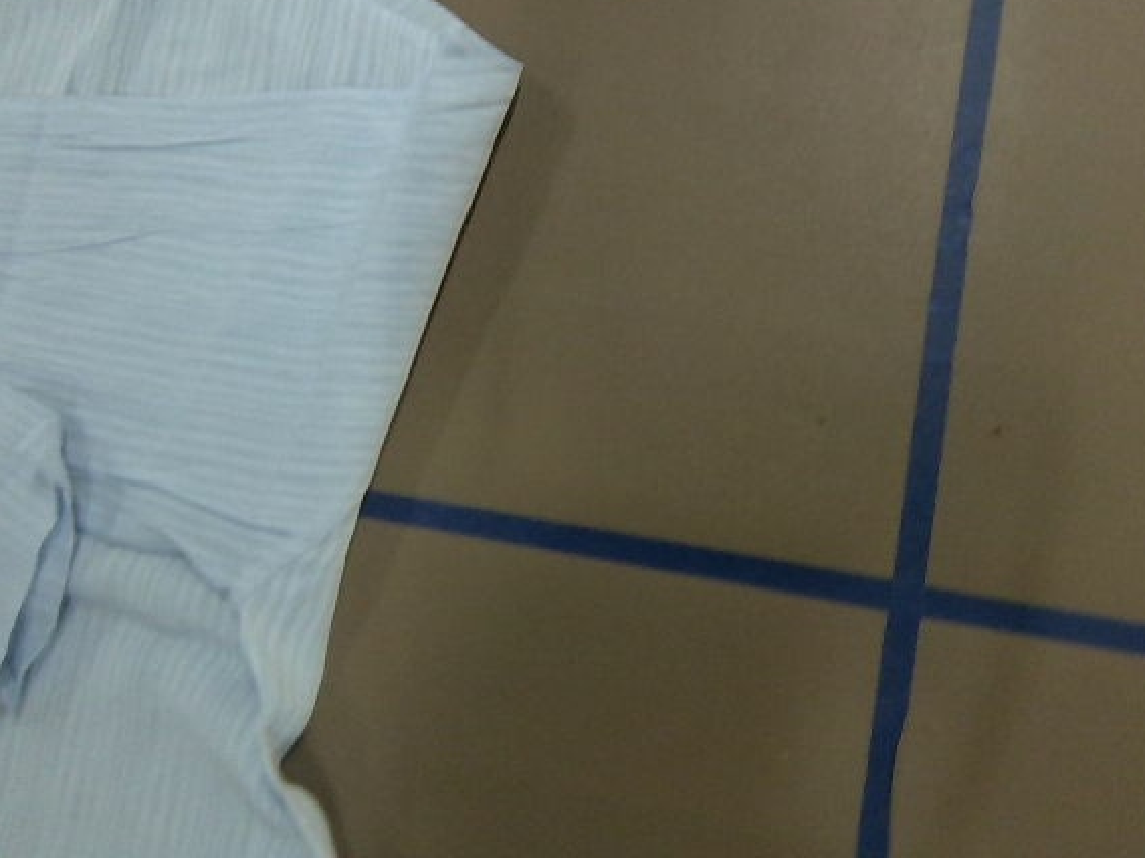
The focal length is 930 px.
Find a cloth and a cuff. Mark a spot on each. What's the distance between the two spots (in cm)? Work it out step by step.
Cloth: at (237, 130), depth: about 33.5 cm
Cuff: at (27, 515), depth: about 31.9 cm
Offset in the image plane: about 15.1 cm
Depth offset = 33.5 - 31.9 = 1.6 cm
Straight-line distance = sqrt(offset in the image plane^2 + depth offset^2) = sqrt(15.1^2 + 1.6^2) = 15.2 cm
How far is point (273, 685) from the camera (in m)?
0.295
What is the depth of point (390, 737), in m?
0.300
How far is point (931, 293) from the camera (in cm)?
30.0
